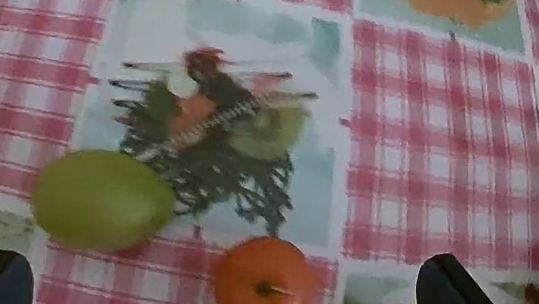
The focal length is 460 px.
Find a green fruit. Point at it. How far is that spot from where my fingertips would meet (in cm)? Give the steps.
Where the fingertips would meet: pixel (219, 238), depth ≈ 13.1 cm
Green fruit: pixel (101, 200), depth ≈ 16.1 cm
Forward = object depth − fingertip depth = 16.1 − 13.1 = 3.0 cm
Right of the fingertips ≈ -4.3 cm
Down from the fingertips ≈ -0.5 cm
Distance = √(forward² + right² + down²) = √(3.0² + (-4.3)² + (-0.5)²) = 5.3 cm
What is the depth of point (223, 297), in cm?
16.1
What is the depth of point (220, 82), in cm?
21.9
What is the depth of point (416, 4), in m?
0.247
